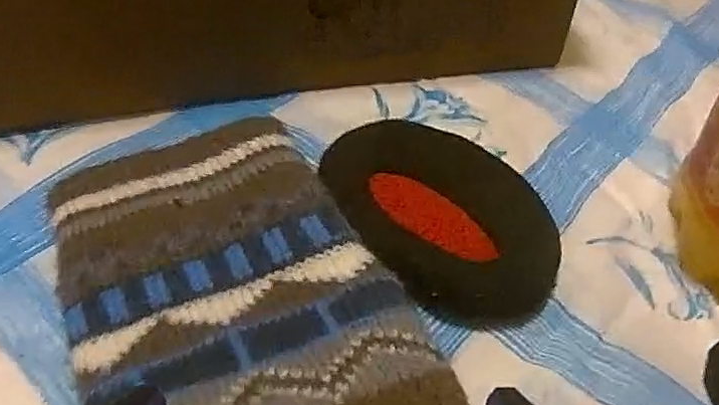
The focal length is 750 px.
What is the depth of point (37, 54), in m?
0.253
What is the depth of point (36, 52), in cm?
25.2
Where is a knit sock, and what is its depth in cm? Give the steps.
Location: (216, 277)
Edges: (82, 397), (403, 295)
Size in pixels = sqrt((403 - 82)^2 + (397 - 295)^2) = 337 px
True size: about 9.0 cm
Depth = focal length * true size / size in pixels = 750 * 9.0 / 337 = 20.0 cm
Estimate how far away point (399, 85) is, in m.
0.308
